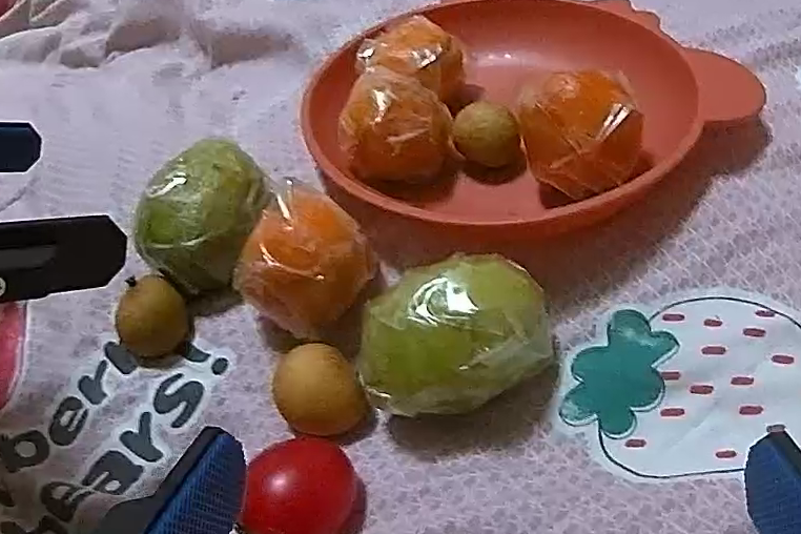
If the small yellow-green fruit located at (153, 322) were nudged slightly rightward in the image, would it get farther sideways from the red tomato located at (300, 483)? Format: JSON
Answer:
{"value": "no"}
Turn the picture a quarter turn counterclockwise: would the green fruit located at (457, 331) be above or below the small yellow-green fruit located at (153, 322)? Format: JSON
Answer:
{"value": "above"}
